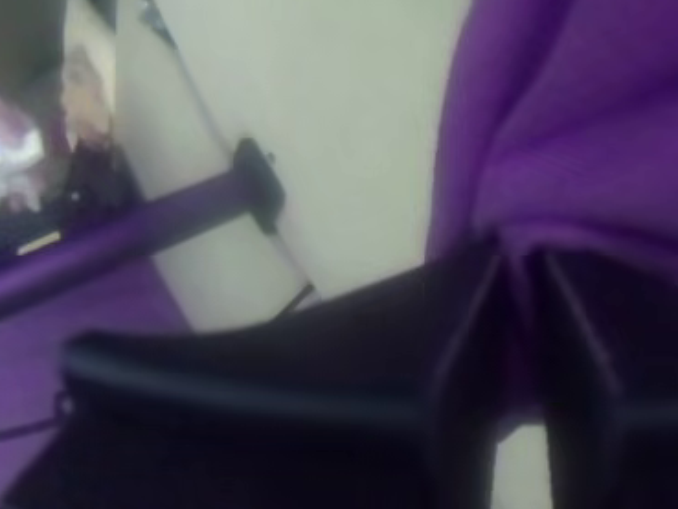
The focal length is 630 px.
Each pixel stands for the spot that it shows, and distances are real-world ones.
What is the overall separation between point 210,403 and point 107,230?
320 mm

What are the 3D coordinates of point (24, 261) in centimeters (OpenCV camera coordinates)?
(-17.3, 1.5, 31.6)

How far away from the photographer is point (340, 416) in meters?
0.04

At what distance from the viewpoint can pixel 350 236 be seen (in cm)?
32.6

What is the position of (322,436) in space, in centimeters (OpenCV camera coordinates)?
(-0.2, 1.3, 4.4)

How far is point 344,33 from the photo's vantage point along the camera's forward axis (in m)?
0.26

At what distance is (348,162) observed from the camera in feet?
0.97

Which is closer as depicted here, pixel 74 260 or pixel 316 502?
pixel 316 502

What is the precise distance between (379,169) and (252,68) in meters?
0.11

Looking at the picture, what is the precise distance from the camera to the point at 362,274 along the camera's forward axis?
1.098 feet

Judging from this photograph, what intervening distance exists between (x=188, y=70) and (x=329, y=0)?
0.629 feet

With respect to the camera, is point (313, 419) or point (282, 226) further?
point (282, 226)

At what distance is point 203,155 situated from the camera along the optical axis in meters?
0.45

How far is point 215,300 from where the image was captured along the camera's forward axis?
1.935 ft

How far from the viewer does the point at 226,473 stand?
1.76 inches

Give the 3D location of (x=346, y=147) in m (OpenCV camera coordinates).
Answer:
(0.003, -0.049, 0.292)

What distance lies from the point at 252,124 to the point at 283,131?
1.47 inches

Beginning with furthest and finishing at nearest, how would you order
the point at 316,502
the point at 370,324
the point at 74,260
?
the point at 74,260 > the point at 370,324 > the point at 316,502

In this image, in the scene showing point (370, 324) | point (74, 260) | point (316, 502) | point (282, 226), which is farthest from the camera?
point (282, 226)

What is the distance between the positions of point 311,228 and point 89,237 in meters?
0.13

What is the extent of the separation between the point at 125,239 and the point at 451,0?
0.23m

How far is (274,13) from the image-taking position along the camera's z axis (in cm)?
29.6
